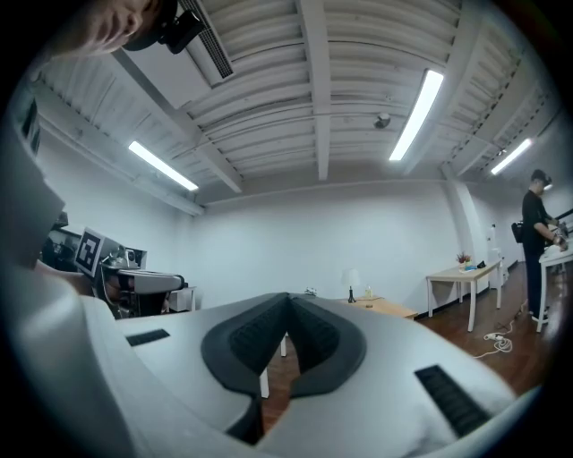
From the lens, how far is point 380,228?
1719 millimetres

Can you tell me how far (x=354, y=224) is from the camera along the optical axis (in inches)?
72.13

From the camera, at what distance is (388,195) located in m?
1.79

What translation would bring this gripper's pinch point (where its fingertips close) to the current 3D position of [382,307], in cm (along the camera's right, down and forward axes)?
(73.0, 56.5, 68.8)

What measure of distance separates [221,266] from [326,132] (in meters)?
2.47

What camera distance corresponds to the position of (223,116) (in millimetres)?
1206

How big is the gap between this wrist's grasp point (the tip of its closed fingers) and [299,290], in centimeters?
192.1

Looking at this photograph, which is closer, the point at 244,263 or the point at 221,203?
the point at 244,263

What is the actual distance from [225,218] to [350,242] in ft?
7.05

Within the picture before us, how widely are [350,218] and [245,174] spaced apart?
6.171 feet

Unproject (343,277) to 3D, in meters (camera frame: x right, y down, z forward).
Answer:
(0.519, 0.480, 1.129)

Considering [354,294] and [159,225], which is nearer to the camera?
[354,294]

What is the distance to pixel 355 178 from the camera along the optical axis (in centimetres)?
186.9

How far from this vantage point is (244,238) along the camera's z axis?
219.3 centimetres

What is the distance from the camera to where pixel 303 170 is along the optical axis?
84.97 inches

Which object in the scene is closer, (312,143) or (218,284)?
(312,143)

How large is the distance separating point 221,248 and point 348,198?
227.1 centimetres

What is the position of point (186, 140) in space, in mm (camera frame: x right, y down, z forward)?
(-1127, -955, 1187)

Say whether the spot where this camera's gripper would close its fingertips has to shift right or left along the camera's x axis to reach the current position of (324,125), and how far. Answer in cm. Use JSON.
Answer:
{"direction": "right", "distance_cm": 39.1}

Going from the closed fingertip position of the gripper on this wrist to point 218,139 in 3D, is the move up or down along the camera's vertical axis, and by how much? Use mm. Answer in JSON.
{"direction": "up", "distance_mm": 939}

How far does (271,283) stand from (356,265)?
1243mm

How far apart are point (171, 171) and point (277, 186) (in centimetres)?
153.1

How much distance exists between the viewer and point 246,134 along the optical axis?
147.7 centimetres

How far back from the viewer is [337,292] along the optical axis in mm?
1682

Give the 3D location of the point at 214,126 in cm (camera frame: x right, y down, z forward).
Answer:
(-85.1, -117.1, 129.3)
